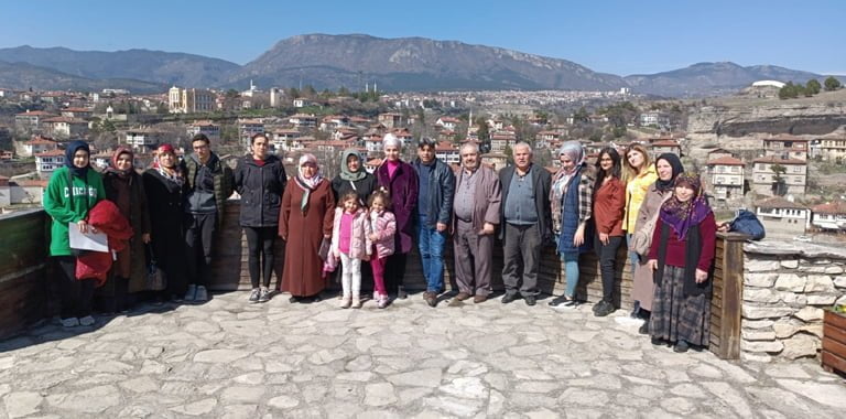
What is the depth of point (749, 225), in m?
3.618
